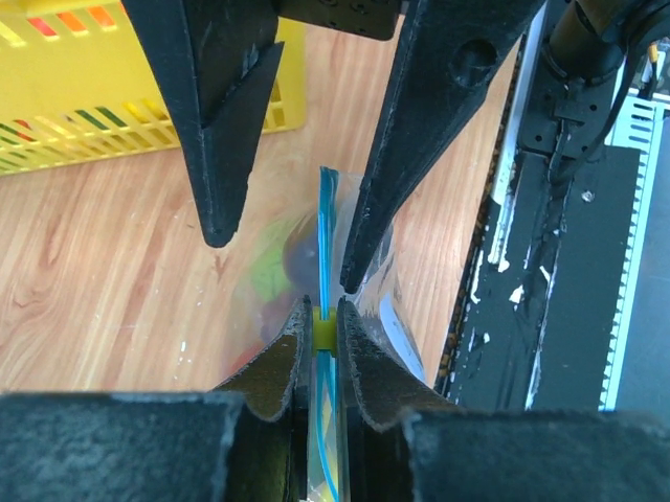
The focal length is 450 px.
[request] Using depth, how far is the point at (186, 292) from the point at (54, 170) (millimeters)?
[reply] 178 mm
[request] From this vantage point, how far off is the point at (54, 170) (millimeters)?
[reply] It's roughly 422 mm from the lens.
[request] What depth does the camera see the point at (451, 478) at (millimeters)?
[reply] Its depth is about 30 mm.
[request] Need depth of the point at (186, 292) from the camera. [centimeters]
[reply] The point at (186, 292) sits about 39.4 cm away.
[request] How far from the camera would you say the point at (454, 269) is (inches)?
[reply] Depth: 15.2 in.
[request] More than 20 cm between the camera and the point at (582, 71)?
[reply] yes
